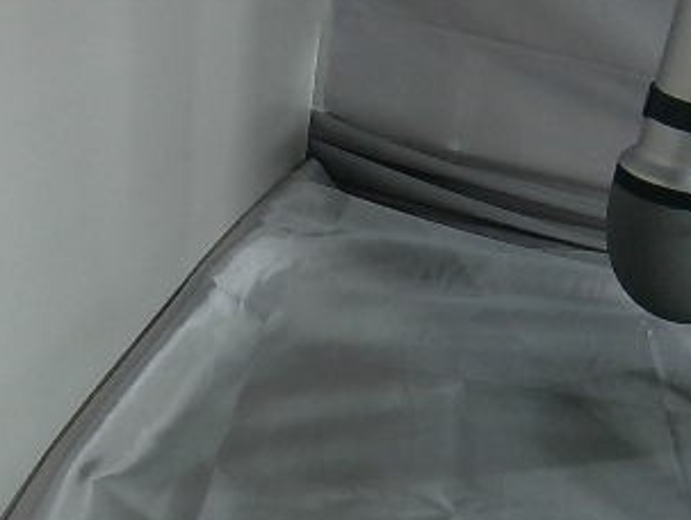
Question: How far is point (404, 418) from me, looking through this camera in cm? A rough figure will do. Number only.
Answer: 86

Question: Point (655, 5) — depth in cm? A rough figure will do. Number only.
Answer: 125

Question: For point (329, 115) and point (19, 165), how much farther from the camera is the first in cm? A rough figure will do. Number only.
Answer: 80

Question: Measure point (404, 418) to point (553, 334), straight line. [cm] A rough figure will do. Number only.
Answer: 25

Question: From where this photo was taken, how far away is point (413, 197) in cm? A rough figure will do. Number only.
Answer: 136

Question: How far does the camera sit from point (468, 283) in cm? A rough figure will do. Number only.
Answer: 113

